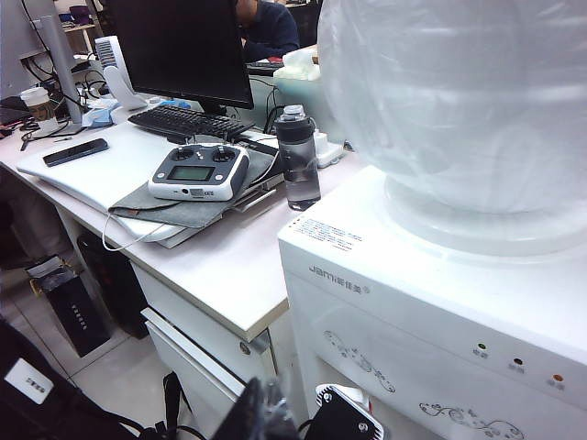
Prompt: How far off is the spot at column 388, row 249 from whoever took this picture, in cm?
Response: That's 36 cm.

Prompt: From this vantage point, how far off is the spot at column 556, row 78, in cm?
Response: It's about 23 cm away.

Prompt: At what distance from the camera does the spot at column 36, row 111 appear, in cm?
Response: It's about 151 cm away.

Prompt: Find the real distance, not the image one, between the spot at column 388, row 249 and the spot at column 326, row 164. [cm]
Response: 67 cm

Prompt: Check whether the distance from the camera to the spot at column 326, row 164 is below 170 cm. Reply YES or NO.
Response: YES

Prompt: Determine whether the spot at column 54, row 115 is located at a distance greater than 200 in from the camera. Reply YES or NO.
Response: NO

